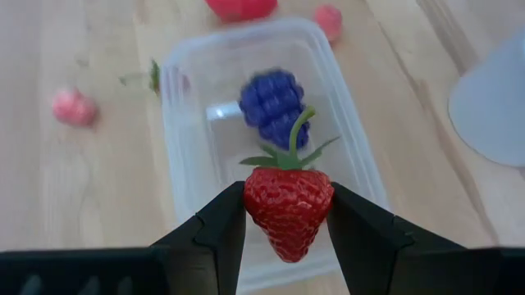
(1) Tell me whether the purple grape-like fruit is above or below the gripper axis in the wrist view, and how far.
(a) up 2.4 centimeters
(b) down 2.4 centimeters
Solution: a
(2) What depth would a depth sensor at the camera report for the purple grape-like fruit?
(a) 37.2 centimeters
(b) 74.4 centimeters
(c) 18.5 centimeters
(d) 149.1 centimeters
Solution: c
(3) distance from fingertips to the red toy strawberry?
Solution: 2.3 centimeters
